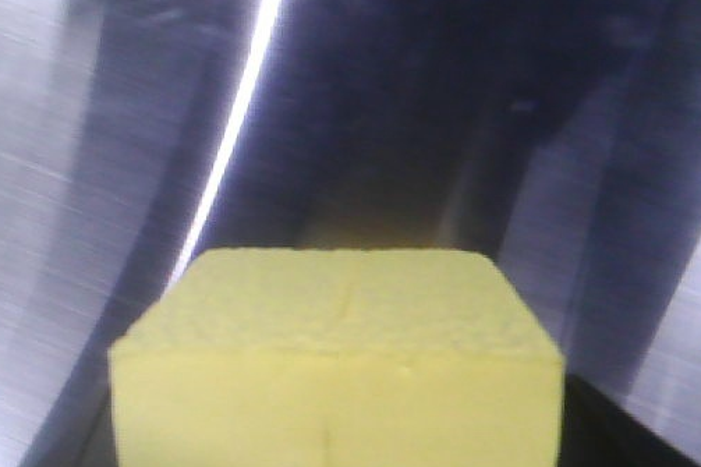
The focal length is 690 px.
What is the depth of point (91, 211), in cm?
17.2
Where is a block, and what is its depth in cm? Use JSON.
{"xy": [339, 414], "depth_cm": 7.3}
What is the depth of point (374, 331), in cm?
7.7
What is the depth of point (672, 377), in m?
0.174
